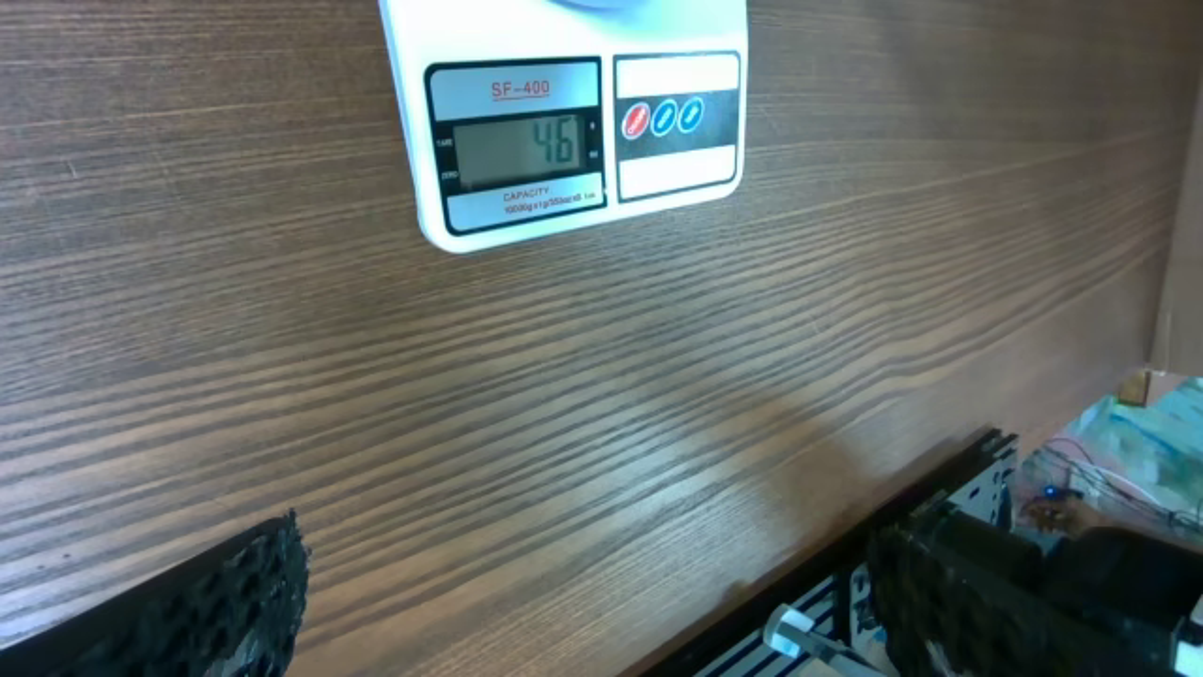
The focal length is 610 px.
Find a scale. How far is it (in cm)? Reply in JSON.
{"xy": [574, 100], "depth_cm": 22.0}
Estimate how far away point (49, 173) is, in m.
0.16
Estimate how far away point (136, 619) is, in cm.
6.2
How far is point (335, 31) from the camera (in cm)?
19.1
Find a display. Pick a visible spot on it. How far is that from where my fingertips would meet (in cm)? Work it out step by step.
Where the fingertips would meet: at (598, 556), depth ≈ 9.5 cm
Display: at (515, 149), depth ≈ 21.3 cm
Forward = object depth - fingertip depth = 21.3 - 9.5 = 11.8 cm
Right of the fingertips ≈ -3.0 cm
Down from the fingertips ≈ -10.0 cm
Total distance = √(forward² + right² + down²) = √(11.8² + (-3.0)² + (-10.0)²) = 15.8 cm
